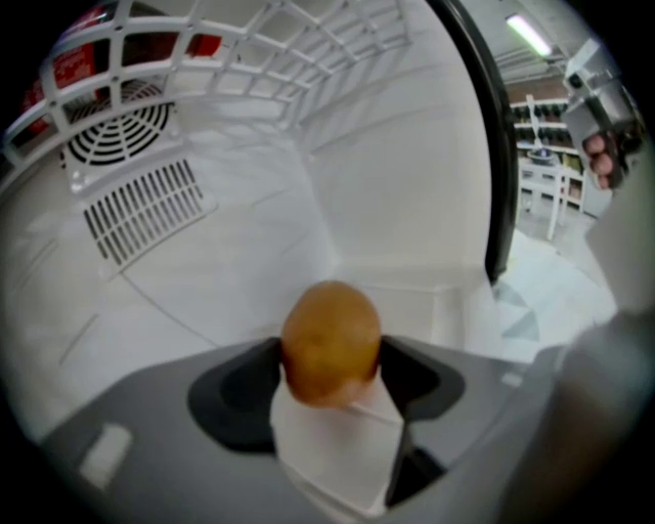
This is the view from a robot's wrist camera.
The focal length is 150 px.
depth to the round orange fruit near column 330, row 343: 69 millimetres
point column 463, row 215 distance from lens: 123 millimetres
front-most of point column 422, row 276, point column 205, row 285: Point column 205, row 285
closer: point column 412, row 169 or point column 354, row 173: Point column 412, row 169
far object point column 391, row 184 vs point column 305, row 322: Point column 391, row 184
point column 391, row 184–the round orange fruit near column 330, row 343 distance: 155 millimetres
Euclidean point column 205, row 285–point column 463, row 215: 243 millimetres
